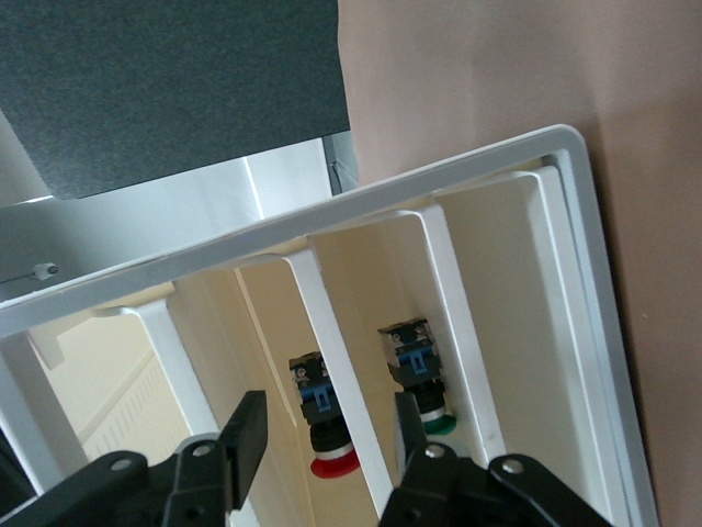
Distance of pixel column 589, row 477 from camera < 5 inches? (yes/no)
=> No.
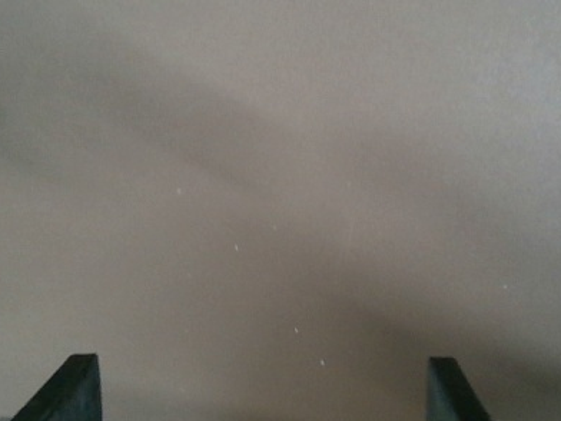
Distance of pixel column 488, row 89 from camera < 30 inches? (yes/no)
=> Yes.
